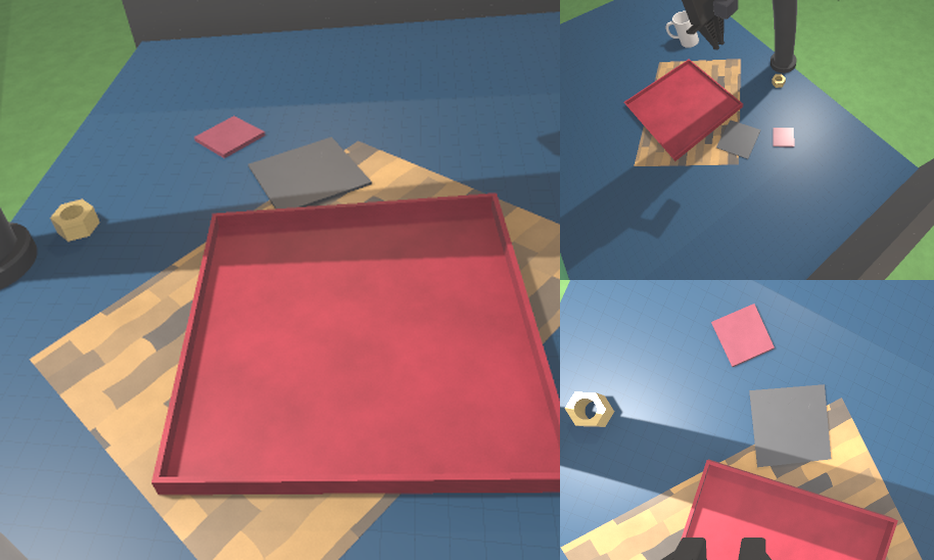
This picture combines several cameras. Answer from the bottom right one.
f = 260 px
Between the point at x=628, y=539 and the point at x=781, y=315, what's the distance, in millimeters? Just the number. 351
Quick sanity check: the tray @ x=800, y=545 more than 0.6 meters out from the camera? No.
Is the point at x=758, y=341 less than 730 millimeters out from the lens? Yes.
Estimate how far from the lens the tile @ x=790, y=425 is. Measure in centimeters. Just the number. 34.1
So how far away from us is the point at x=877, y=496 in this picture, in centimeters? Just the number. 33.5
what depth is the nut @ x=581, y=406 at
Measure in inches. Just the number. 13.3
